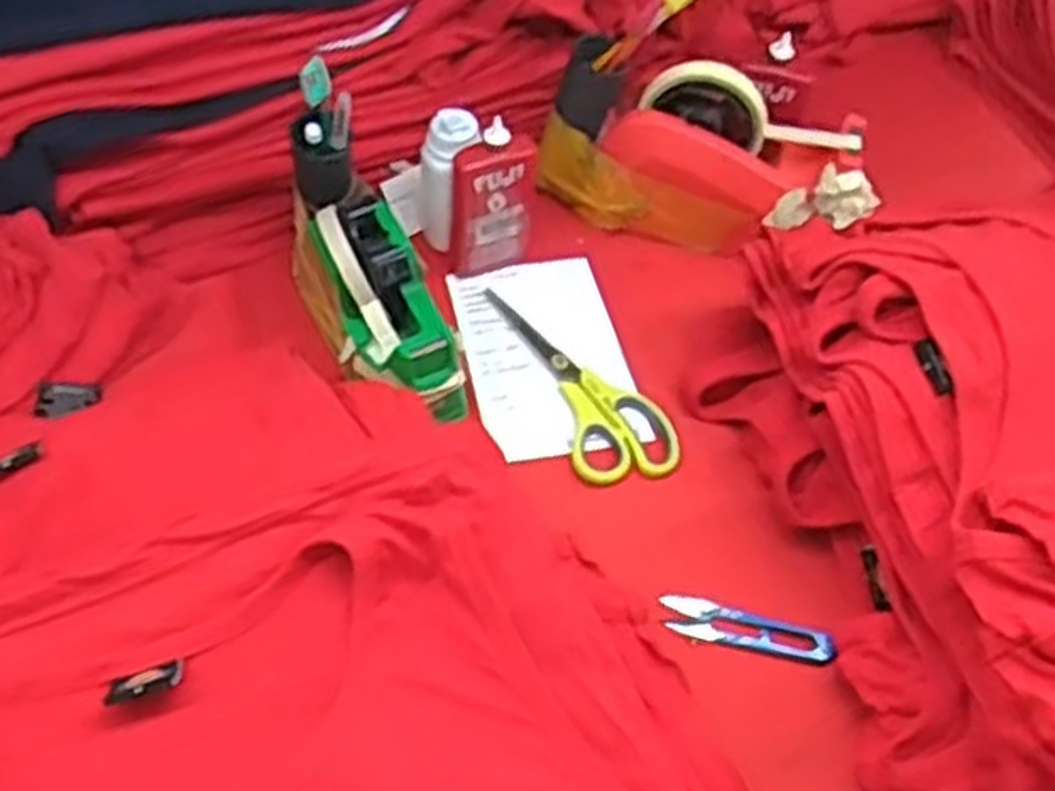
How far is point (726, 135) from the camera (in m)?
0.795
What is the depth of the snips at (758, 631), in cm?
71.4
